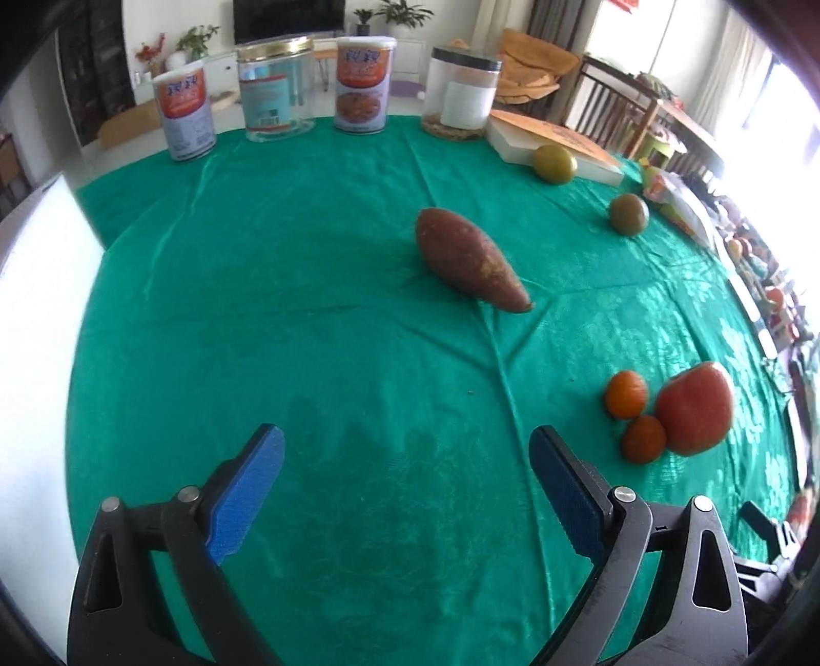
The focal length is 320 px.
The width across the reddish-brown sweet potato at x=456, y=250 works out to 4 cm.
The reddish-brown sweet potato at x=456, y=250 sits 18 cm from the camera.
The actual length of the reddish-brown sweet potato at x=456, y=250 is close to 9 cm.
